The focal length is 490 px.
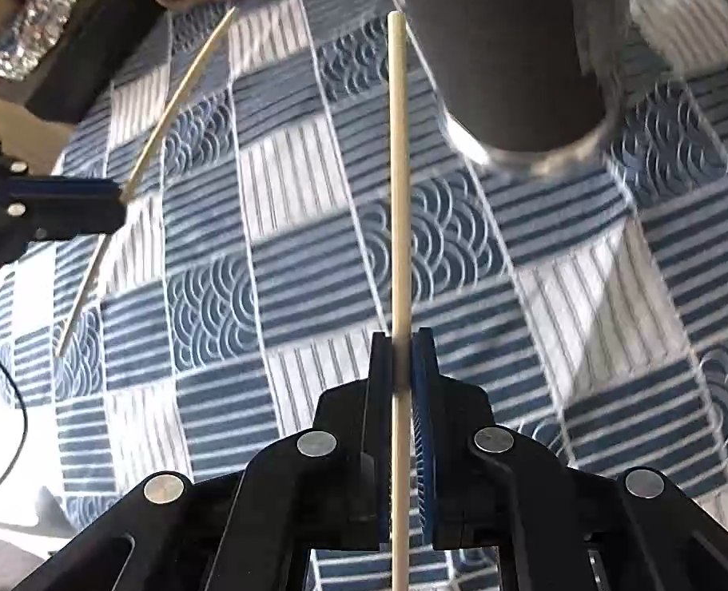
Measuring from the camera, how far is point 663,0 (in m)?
0.24

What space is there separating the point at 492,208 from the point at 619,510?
21.5 centimetres

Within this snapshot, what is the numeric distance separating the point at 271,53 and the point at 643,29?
0.932 ft

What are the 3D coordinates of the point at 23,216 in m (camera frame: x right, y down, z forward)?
(-0.127, -0.024, 0.149)

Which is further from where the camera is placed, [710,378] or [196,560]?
[710,378]

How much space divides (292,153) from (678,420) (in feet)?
0.94

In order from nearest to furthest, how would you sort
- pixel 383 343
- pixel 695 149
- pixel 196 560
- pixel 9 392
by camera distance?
pixel 196 560 → pixel 383 343 → pixel 695 149 → pixel 9 392

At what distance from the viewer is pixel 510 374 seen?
237 mm

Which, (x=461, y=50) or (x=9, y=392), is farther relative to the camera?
(x=9, y=392)

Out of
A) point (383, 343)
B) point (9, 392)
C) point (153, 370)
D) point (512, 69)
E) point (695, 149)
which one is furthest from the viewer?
point (9, 392)

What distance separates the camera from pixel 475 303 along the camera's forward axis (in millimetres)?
253

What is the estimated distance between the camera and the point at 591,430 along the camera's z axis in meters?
0.22

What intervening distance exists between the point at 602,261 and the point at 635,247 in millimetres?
20

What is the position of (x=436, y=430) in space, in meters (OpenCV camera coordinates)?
(0.014, 0.026, 0.091)

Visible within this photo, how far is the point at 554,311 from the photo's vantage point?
236mm

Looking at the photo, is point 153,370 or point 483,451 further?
point 153,370

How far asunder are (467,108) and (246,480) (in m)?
0.21

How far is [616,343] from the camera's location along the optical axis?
22.1cm

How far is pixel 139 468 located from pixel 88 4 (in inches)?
17.88

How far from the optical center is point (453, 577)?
220 mm

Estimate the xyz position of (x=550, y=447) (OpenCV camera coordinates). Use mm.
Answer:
(88, 76, 219)

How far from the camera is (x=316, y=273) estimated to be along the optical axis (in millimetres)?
291

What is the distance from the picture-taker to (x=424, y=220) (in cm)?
27.5
